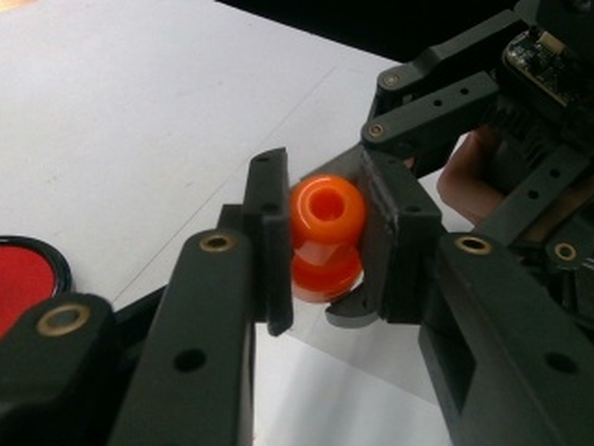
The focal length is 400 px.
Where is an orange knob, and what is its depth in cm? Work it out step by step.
Position in the image: (325, 199)
Endpoints: (327, 175), (327, 300)
Span in the image = 300 − 175 = 125 px
Actual span ≈ 3.2 cm
Distance from the camera = focal length × actual span / span in the image = 400 × 3.2 / 125 = 10.2 cm
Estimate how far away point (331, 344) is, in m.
0.197
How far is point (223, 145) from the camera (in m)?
0.290
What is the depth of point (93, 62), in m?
0.339
